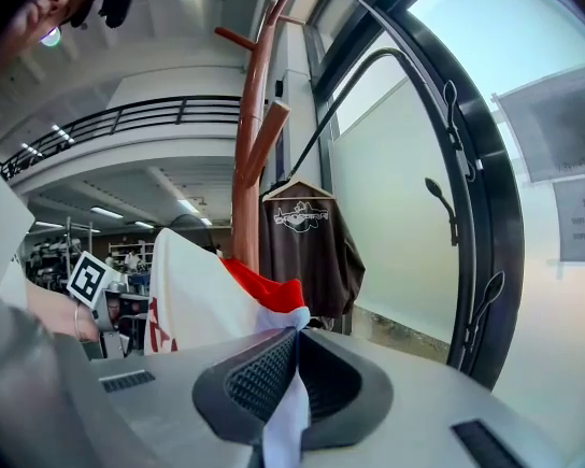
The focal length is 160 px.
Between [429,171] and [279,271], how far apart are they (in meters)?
0.803

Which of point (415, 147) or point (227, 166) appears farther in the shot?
point (227, 166)

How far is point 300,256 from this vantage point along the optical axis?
2.642ft

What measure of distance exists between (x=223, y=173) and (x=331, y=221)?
9.798 feet

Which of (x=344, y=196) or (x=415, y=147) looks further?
(x=344, y=196)

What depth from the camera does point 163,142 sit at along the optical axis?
1.815 metres

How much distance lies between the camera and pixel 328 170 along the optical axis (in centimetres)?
125.0

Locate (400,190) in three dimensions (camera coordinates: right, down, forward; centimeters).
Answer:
(53.1, -22.2, 70.4)

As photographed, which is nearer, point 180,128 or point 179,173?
point 180,128

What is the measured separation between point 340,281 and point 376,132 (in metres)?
0.890

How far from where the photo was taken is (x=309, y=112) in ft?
4.291

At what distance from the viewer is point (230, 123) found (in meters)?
2.343

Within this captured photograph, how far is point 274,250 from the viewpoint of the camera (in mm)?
752

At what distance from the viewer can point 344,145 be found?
1.136 meters

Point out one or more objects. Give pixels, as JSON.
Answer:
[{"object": "railed gallery", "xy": [117, 116]}]

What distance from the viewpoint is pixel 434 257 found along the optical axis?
1.748 ft

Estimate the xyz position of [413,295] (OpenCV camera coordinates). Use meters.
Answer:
(0.566, 0.280, 0.616)

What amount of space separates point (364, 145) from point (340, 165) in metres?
0.277
